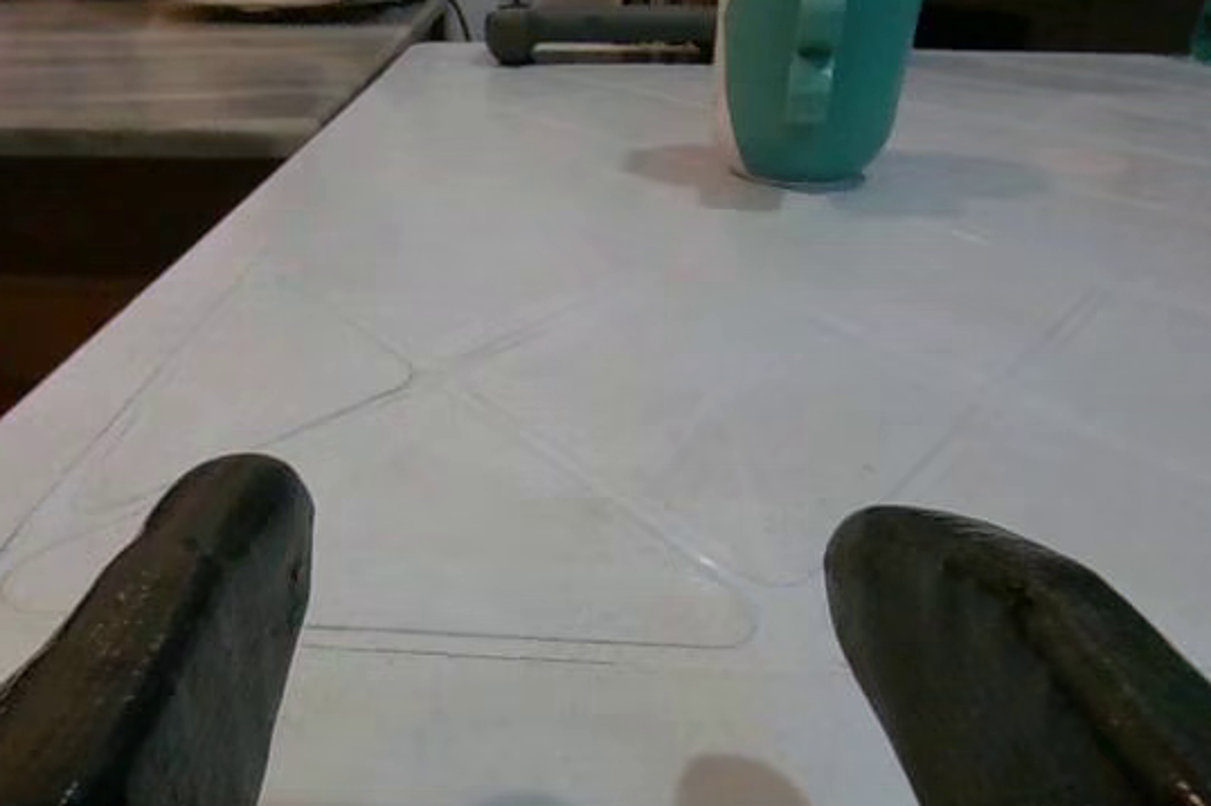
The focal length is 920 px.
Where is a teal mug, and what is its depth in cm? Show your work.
Pixel: (818, 1)
Edges: (716, 47), (905, 60)
Size in pixels = √((905 - 716)² + (60 - 47)²) = 189 px
Real size ≈ 7.3 cm
Distance from the camera = focal length × real size / size in pixels = 920 × 7.3 / 189 = 35.5 cm
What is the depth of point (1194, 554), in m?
0.178
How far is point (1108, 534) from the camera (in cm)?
18.4
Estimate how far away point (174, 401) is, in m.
0.225
